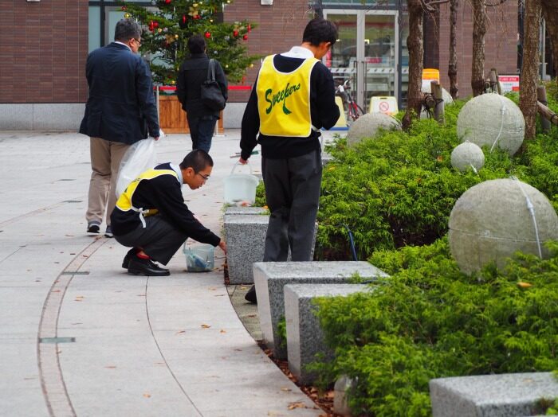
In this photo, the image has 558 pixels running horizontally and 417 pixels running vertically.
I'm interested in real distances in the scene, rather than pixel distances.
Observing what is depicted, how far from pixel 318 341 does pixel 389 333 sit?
0.55 metres

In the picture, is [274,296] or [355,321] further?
[274,296]

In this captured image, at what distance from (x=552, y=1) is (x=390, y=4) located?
106 ft

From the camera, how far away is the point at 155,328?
9017 mm

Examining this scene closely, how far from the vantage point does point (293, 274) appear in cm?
811

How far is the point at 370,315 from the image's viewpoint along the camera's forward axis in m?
6.85

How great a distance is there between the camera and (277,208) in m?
10.0

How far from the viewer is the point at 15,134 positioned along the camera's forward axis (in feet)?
118

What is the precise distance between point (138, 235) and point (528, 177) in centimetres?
416

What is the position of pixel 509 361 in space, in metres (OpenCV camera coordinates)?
(0.98, 0.65, 6.28)

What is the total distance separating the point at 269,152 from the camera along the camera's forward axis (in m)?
9.76

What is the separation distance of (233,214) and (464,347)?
5.41m

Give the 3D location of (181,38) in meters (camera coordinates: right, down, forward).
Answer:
(-2.37, -4.13, 35.89)

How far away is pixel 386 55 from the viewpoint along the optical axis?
4345 centimetres

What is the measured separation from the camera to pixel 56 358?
314 inches

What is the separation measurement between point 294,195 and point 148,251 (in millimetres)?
2050

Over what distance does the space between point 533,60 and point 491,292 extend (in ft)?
30.3

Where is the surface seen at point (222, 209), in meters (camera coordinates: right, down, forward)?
(-0.52, 0.01, 13.73)

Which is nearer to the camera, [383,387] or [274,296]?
[383,387]

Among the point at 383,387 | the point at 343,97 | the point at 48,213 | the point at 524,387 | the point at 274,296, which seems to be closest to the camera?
the point at 524,387

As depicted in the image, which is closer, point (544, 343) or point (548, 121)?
point (544, 343)

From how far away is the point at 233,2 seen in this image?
39849mm

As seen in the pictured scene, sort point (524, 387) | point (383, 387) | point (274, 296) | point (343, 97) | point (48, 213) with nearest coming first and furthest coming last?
point (524, 387) < point (383, 387) < point (274, 296) < point (48, 213) < point (343, 97)
